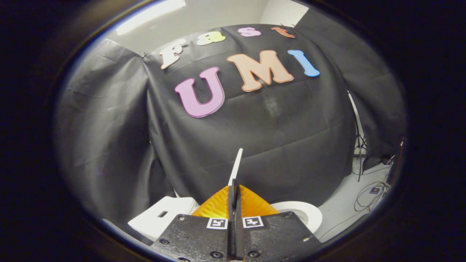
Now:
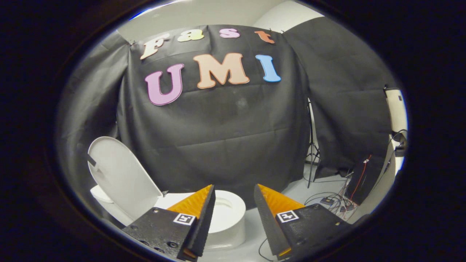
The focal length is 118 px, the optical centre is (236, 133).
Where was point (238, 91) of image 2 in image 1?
[286, 90]
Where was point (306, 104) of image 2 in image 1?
[347, 96]
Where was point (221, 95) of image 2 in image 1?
[270, 97]
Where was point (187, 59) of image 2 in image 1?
[219, 61]
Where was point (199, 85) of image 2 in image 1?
[244, 88]
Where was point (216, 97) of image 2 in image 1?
[265, 99]
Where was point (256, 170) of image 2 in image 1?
[318, 173]
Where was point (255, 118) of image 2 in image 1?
[311, 117]
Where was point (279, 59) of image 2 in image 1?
[309, 53]
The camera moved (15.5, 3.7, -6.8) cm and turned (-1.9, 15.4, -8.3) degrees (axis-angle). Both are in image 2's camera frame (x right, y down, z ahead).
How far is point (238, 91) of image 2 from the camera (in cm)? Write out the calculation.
Same point in image 1: (286, 90)
Lens distortion: too large to triangulate
Estimated depth ≈ 69.7 cm
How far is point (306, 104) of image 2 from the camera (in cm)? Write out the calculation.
Same point in image 1: (347, 96)
Lens distortion: too large to triangulate
Estimated depth ≈ 84.6 cm
